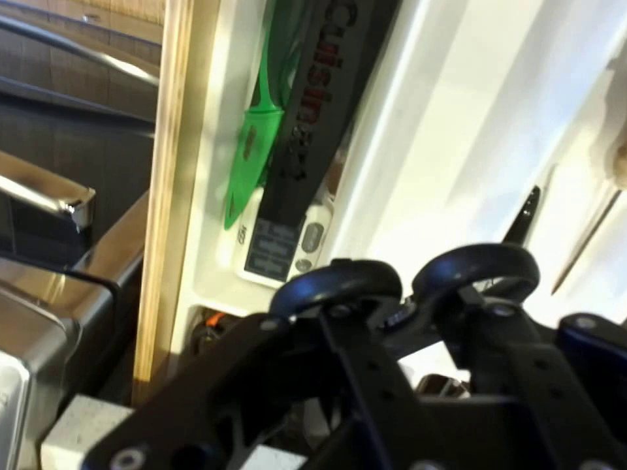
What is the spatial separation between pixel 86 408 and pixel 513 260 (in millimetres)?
274

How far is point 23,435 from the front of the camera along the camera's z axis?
9.94 inches

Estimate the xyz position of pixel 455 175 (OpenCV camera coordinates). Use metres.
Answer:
(0.094, -0.039, 0.319)

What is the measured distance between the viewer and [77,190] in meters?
0.359

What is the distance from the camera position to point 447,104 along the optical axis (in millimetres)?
296

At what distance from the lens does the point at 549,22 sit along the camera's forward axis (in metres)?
0.262

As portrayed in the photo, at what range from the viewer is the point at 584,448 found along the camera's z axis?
7.4 cm

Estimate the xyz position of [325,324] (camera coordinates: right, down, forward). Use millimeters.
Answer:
(3, 22, 121)

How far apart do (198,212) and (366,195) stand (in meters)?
0.109

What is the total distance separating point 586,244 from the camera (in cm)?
32.7

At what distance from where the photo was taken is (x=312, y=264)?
34.4 centimetres

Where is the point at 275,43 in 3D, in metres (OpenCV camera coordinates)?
(-0.022, -0.108, 0.271)

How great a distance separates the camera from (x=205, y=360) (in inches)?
4.12

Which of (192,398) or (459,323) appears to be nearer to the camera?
(192,398)

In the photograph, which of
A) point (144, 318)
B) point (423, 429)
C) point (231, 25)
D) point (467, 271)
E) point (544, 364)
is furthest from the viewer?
point (144, 318)

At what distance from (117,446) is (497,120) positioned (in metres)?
0.278

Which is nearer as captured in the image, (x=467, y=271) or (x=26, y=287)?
(x=467, y=271)

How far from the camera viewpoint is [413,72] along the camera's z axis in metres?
0.287

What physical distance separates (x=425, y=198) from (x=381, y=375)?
9.86 inches

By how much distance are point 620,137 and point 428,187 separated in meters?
0.113

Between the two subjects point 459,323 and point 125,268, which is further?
point 125,268

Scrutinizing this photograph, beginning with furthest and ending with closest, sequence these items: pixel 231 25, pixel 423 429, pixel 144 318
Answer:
pixel 144 318, pixel 231 25, pixel 423 429
